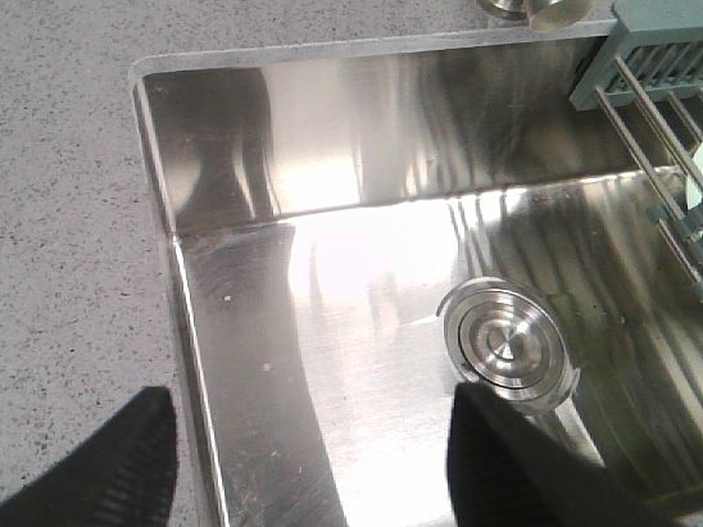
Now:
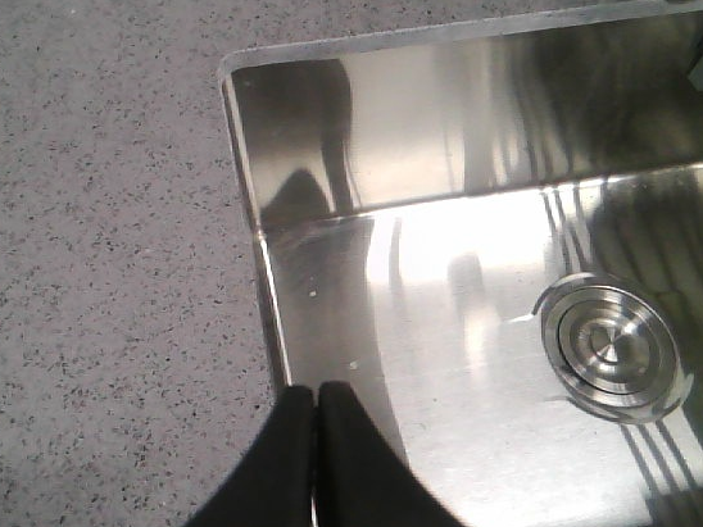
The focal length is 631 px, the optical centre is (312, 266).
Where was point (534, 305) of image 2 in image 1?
[438, 307]
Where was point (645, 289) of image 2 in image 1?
[538, 292]
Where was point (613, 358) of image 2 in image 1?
[509, 355]
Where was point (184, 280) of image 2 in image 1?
[90, 273]
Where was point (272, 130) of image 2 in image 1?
[186, 136]
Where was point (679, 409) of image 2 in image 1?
[568, 401]
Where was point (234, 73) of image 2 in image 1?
[145, 78]
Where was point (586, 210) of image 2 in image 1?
[486, 220]
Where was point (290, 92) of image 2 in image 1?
[202, 99]
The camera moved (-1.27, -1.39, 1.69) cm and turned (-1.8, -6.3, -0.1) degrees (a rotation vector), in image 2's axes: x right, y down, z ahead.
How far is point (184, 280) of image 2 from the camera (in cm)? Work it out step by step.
In image 1: (90, 273)
Lens distortion: small
Without the rotation = (90, 273) rotated by (1.8, 6.3, 0.1) degrees = (165, 253)
Disparity in y = 253 - 280 = -27 px
Pixels from centre = 253 - 266 = -13 px
Depth = (focal length * move down - pixels from centre * move ahead) / disparity = (631 * (-1.39) - (-13) * 1.69) / (-27) = (-877.09 - (-21.97)) / (-27) = -855.12 / (-27) = 31.7 cm
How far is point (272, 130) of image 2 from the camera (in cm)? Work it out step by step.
In image 1: (186, 136)
Lens distortion: small
Without the rotation = (186, 136) rotated by (1.8, 6.3, 0.1) degrees = (257, 117)
Disparity in x = 257 - 272 = -15 px
Pixels from centre = 257 - 312 = -55 px
Depth = (focal length * move right - pixels from centre * move ahead) / disparity = (631 * (-1.27) - (-55) * 1.69) / (-15) = (-801.37 - (-92.95)) / (-15) = -708.42 / (-15) = 47.2 cm
